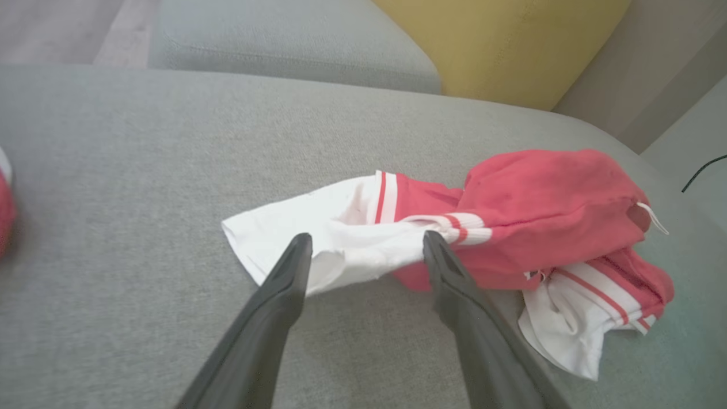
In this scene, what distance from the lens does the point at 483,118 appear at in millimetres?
393

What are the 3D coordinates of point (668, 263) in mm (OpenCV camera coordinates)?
(330, 63, 283)

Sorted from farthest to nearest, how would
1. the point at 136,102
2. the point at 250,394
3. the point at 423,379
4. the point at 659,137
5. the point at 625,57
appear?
the point at 659,137
the point at 625,57
the point at 136,102
the point at 423,379
the point at 250,394

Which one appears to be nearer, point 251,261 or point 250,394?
point 250,394

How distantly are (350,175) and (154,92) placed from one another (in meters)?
0.197

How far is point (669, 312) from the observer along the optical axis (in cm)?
23.8

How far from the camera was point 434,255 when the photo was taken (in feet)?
0.297

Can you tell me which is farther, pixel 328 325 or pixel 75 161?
pixel 75 161

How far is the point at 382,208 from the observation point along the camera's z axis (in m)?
0.202

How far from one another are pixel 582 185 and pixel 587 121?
738 mm

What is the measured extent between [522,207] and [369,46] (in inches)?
21.23

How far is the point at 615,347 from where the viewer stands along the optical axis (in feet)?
0.644

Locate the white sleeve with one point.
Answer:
(320,238)

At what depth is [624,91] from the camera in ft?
2.041

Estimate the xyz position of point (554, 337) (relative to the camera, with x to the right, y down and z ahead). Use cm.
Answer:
(11.9, 8.3, 16.8)

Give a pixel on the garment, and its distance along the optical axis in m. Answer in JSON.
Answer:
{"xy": [515, 222], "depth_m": 0.116}

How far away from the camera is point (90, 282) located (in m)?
0.134

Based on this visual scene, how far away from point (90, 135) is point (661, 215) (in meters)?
0.615

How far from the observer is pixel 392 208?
20.3 centimetres
